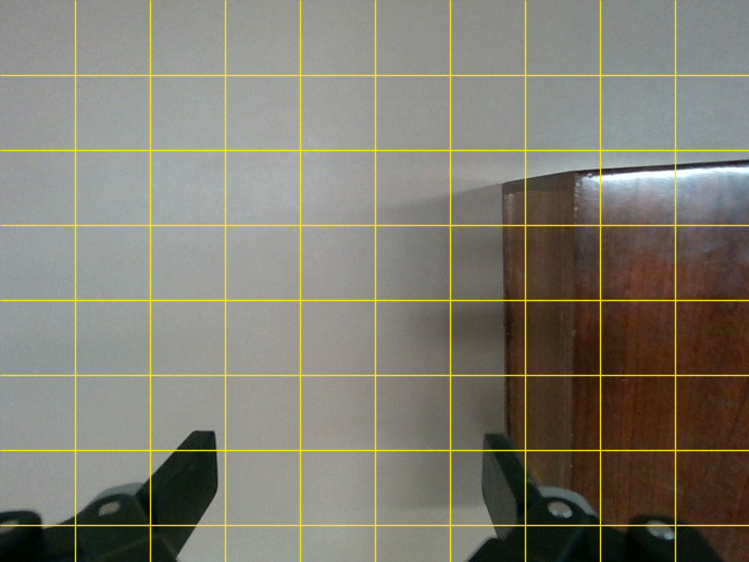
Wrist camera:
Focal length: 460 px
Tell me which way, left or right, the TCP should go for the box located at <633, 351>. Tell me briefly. Right, no doubt.
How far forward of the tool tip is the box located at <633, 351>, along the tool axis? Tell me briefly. Approximately 16.3 centimeters.
